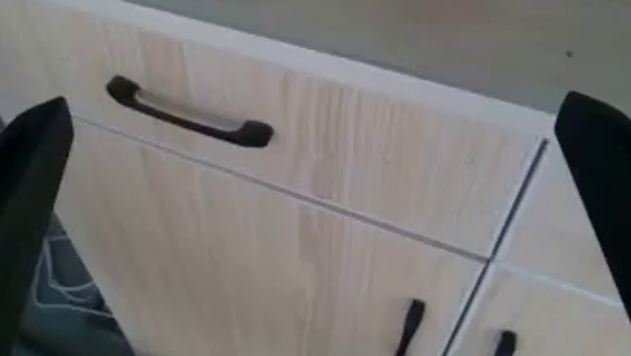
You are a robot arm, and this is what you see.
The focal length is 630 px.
distant one of the drawer handle at (190, 117), the spot at pixel (360, 73) ... the drawer handle at (190, 117)
the spot at pixel (561, 291) camera distance ... 44.5 cm
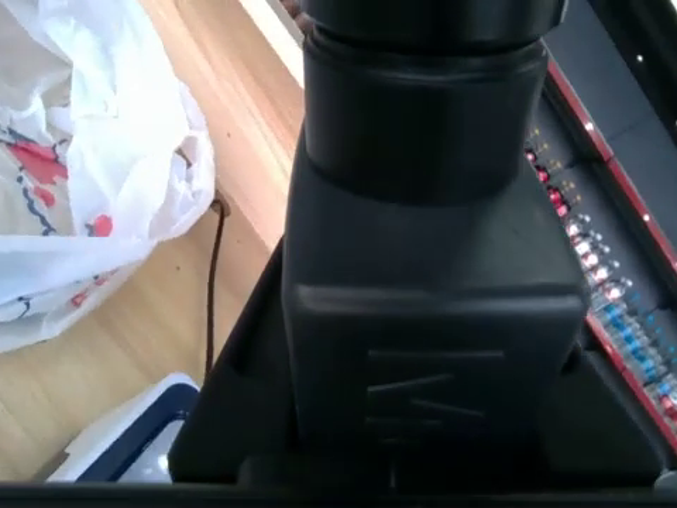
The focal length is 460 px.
distant one of the scanner at (136, 432), the bottle at (633, 339) ... the bottle
the bag at (31, 184) camera distance ... 31.0 cm
